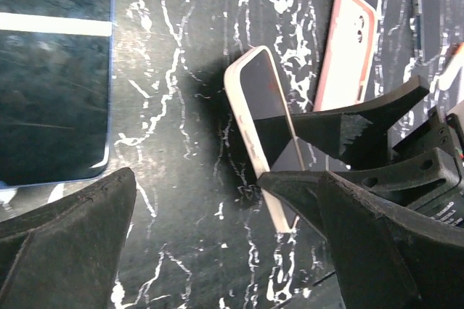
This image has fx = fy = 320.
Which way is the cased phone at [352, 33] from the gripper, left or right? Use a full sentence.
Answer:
To line up with the cased phone at [352, 33], the gripper must shift right.
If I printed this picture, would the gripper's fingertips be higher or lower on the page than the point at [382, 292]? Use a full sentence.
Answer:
In the picture, the gripper's fingertips appear higher than the point at [382, 292].
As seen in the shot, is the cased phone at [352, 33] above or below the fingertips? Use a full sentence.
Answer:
The cased phone at [352, 33] appears above the fingertips in the shot.
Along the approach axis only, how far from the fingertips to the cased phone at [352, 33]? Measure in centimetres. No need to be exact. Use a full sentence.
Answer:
The approach-axis offset between the TCP and the cased phone at [352, 33] is 24 centimetres.
